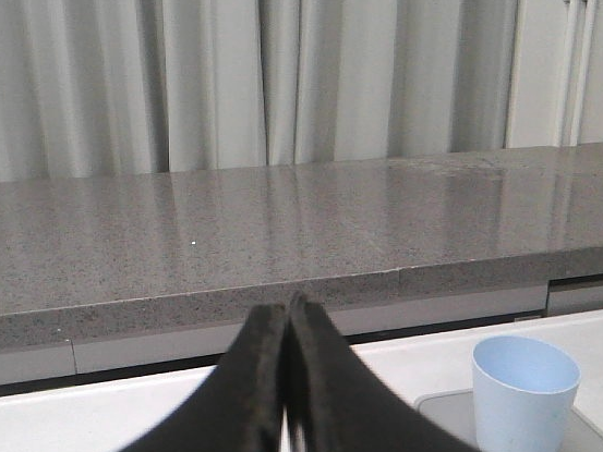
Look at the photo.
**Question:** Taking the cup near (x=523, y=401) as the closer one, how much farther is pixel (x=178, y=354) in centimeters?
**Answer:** 22.2

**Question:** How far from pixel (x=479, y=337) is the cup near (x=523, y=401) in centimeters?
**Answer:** 29.5

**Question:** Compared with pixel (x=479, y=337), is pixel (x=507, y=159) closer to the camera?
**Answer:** Nope

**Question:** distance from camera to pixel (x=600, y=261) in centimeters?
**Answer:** 70.1

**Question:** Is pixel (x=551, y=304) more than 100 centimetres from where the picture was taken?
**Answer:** Nope

